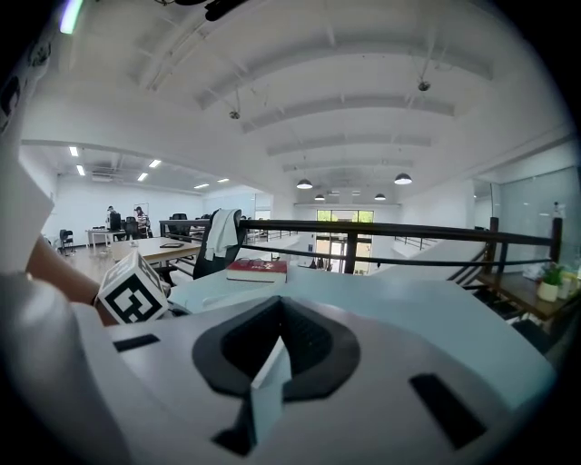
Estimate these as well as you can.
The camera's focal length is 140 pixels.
proximity winner pixel <290, 253> vs the red book seen at <258, 268> = The red book seen at <258, 268>.
pixel <332, 242> → the red book seen at <258, 268> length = 6.88 m.
pixel <332, 242> camera range = 6.95 m.
